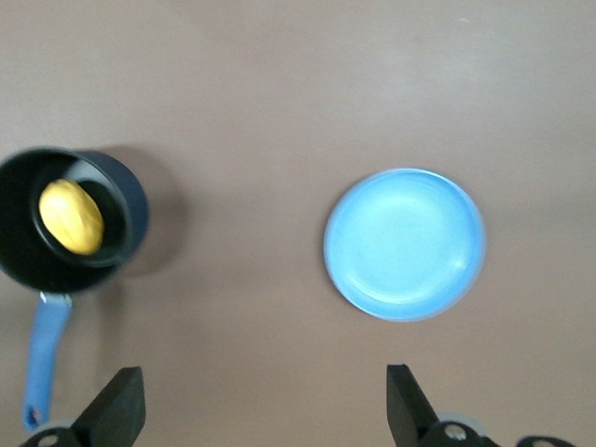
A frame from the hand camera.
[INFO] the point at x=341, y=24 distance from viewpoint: 49 centimetres
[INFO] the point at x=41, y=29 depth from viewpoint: 49 centimetres
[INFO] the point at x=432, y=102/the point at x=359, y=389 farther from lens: The point at x=359, y=389
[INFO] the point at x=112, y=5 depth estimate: 48 centimetres
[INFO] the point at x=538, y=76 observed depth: 50 centimetres
